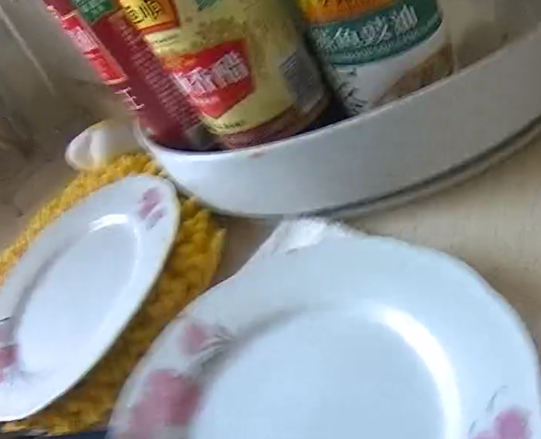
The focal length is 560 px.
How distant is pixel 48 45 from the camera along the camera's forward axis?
0.445m

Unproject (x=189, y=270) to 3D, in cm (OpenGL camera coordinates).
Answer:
(-4.2, -2.5, -28.9)

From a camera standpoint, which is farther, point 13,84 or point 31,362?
point 13,84

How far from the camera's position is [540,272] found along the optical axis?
20.2 centimetres

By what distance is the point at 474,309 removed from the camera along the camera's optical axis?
0.185 m

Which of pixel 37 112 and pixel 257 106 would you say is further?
pixel 37 112

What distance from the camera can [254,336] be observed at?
0.775 ft

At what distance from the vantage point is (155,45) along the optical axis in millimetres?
238

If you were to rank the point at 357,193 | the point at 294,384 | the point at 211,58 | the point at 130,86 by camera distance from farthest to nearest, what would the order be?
the point at 130,86 > the point at 357,193 > the point at 211,58 > the point at 294,384

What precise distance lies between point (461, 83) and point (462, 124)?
0.067 ft

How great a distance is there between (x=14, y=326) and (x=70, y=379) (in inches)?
4.40

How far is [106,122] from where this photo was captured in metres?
0.434

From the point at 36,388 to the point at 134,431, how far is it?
0.085 metres

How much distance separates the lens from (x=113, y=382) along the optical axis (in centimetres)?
26.4

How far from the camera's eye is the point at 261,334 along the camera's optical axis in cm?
23.5

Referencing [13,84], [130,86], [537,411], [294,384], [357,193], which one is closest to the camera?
[537,411]

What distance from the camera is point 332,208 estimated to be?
10.57 inches

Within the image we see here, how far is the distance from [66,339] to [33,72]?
27.0 centimetres

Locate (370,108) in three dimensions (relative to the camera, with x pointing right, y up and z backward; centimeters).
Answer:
(4.3, 5.1, -24.8)

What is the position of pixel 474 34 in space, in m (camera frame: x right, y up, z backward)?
(0.100, 0.100, -0.268)

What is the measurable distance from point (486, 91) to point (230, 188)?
0.422ft

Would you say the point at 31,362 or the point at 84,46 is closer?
the point at 84,46
